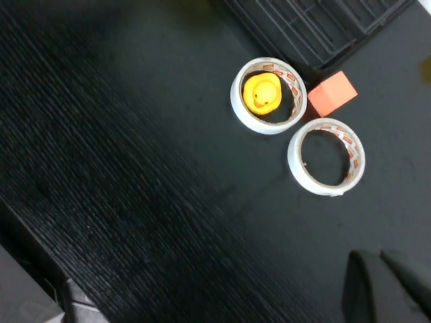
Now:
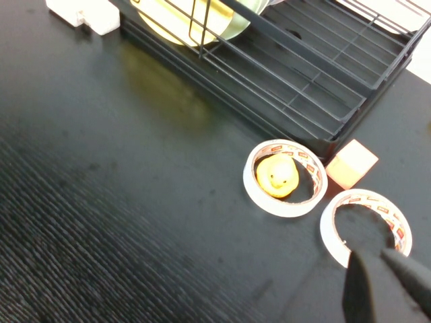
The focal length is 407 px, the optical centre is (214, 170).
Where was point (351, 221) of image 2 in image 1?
[316, 146]
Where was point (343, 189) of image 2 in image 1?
[318, 115]
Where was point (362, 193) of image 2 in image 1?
[334, 123]
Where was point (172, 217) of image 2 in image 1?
[159, 117]
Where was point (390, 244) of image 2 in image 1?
[345, 171]
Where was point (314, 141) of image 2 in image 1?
[304, 66]
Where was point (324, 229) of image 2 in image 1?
[291, 149]
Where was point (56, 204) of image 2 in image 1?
[55, 86]
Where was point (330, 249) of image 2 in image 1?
[291, 168]
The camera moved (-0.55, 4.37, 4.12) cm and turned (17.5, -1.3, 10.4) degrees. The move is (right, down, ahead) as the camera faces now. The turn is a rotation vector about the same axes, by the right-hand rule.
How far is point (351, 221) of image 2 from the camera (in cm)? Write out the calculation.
In image 1: (316, 146)
Lens distortion: small
Corrected for the turn = (316, 146) rotated by (-17.5, 1.3, -10.4) degrees = (334, 252)
Parallax in y = 252 - 221 = 31 px
Pixels from centre = 252 - 170 = 82 px
Depth = (focal length * move down - pixels from centre * move ahead) / parallax = (407 * 4.37 - 82 * 4.12) / 31 = (1778.59 - 337.84) / 31 = 1440.75 / 31 = 46.5 cm
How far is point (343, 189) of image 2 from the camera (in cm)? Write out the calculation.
In image 1: (318, 115)
Lens distortion: small
Corrected for the turn = (318, 115) rotated by (-17.5, 1.3, -10.4) degrees = (327, 221)
Parallax in y = 221 - 189 = 32 px
Pixels from centre = 221 - 170 = 51 px
Depth = (focal length * move down - pixels from centre * move ahead) / parallax = (407 * 4.37 - 51 * 4.12) / 32 = (1778.59 - 210.12) / 32 = 1568.47 / 32 = 49.0 cm
